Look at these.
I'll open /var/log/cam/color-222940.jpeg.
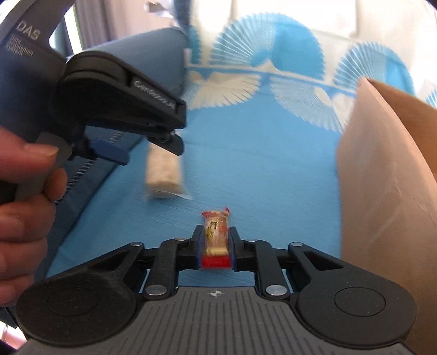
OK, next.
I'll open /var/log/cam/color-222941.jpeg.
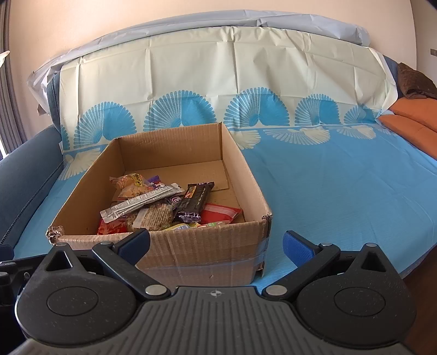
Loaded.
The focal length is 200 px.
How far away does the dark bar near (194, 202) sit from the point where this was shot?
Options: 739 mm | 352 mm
352 mm
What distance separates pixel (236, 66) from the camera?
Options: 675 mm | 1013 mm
675 mm
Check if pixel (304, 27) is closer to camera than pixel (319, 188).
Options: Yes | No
No
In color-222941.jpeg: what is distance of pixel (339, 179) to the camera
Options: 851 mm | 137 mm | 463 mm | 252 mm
463 mm
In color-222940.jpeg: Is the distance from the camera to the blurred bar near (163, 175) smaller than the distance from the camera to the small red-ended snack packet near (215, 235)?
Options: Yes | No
No
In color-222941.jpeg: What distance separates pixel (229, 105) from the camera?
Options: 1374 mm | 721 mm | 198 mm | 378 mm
721 mm
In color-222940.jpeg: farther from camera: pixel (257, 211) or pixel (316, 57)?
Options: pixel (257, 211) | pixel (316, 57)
pixel (316, 57)
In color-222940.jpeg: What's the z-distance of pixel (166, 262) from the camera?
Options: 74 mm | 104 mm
74 mm
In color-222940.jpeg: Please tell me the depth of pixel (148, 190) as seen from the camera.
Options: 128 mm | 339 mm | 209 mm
209 mm
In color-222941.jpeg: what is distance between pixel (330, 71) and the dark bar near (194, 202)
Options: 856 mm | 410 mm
856 mm
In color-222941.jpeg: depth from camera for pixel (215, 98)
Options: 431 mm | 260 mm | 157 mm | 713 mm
713 mm
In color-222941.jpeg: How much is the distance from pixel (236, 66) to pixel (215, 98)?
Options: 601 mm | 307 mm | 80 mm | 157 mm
157 mm
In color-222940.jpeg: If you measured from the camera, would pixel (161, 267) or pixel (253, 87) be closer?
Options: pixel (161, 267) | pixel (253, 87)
pixel (161, 267)
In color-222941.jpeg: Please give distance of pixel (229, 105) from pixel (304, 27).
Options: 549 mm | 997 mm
549 mm
